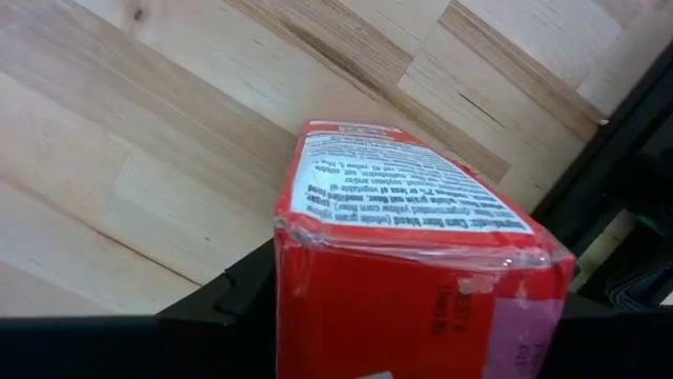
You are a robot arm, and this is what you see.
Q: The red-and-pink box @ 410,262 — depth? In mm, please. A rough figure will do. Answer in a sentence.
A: In camera coordinates, the red-and-pink box @ 410,262 has a depth of 51 mm.
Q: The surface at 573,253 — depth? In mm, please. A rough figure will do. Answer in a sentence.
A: In camera coordinates, the surface at 573,253 has a depth of 158 mm.
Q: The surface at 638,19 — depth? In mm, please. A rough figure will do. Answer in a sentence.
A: In camera coordinates, the surface at 638,19 has a depth of 149 mm.
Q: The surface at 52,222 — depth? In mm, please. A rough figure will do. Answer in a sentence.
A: In camera coordinates, the surface at 52,222 has a depth of 167 mm.
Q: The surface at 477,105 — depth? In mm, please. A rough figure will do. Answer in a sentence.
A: In camera coordinates, the surface at 477,105 has a depth of 158 mm.
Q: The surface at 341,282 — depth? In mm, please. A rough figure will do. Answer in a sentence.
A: In camera coordinates, the surface at 341,282 has a depth of 52 mm.
